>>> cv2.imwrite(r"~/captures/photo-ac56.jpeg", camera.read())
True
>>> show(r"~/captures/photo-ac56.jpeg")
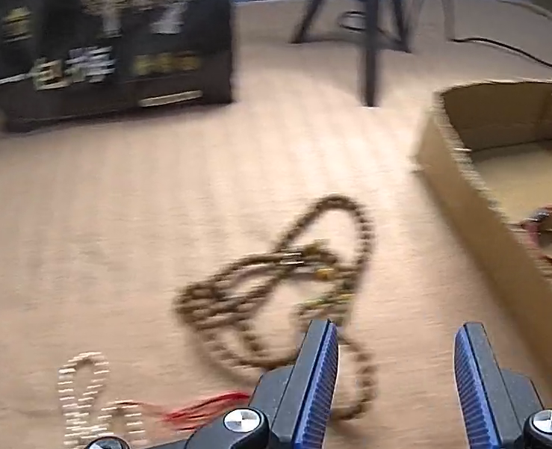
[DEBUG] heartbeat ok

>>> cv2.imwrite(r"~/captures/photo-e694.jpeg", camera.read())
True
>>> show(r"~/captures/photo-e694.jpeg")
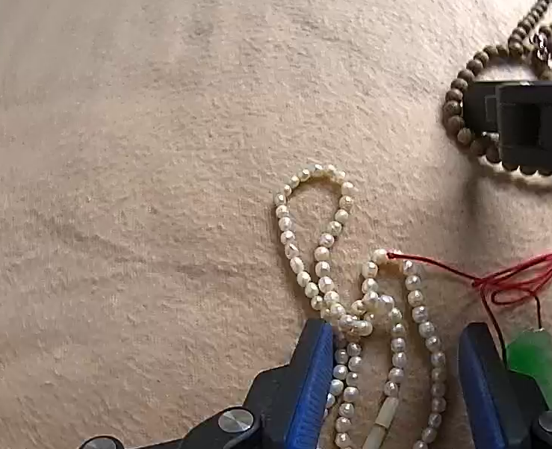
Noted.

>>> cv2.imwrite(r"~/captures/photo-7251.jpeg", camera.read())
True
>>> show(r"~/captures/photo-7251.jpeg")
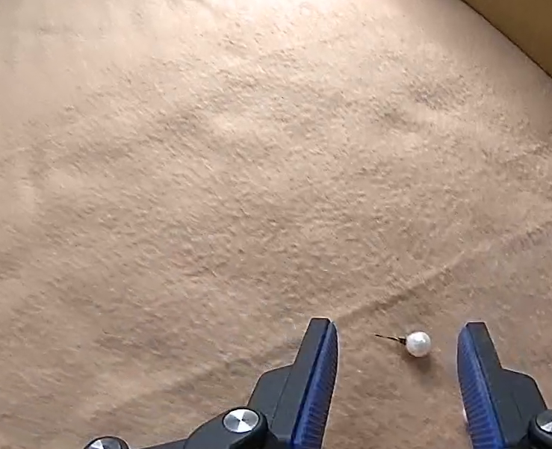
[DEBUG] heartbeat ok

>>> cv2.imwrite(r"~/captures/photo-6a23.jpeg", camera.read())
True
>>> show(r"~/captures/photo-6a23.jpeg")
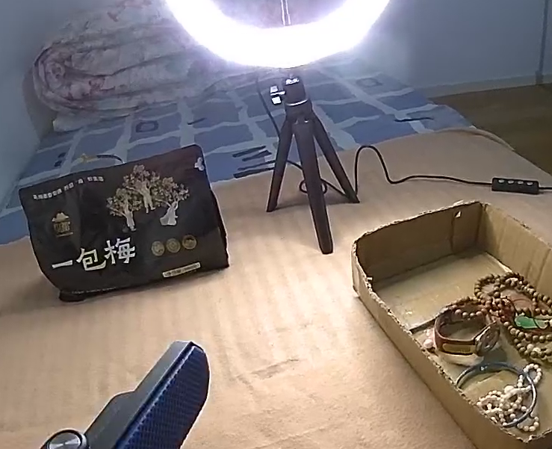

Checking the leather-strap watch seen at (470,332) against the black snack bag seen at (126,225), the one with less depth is the leather-strap watch.
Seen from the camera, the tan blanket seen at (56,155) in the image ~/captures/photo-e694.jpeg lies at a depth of 0.151 m.
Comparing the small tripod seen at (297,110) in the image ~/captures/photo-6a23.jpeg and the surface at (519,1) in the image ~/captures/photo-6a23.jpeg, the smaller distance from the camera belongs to the small tripod seen at (297,110) in the image ~/captures/photo-6a23.jpeg.
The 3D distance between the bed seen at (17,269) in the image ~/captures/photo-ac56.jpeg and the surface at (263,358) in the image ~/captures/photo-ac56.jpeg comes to 0.179 m.
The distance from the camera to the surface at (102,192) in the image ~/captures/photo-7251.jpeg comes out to 0.182 m.
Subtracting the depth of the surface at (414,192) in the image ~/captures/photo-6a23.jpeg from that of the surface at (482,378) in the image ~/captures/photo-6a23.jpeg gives -0.285 m.
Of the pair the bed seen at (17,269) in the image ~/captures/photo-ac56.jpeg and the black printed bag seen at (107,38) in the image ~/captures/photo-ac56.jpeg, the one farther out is the black printed bag.
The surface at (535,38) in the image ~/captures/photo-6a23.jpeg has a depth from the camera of 1.869 m.
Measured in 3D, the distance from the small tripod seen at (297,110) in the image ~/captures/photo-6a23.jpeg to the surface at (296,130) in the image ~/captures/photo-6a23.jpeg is 0.023 m.
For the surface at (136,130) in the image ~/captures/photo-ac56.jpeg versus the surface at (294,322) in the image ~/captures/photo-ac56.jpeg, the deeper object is the surface at (136,130) in the image ~/captures/photo-ac56.jpeg.
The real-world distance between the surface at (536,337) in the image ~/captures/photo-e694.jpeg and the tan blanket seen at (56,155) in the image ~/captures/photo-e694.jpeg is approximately 0.170 m.
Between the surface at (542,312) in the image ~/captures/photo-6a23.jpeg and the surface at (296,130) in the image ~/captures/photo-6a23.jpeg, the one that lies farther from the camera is the surface at (296,130) in the image ~/captures/photo-6a23.jpeg.
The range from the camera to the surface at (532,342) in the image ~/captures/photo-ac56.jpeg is 0.222 m.
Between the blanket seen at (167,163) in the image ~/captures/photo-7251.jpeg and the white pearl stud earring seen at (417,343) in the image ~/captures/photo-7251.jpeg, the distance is 0.119 m.
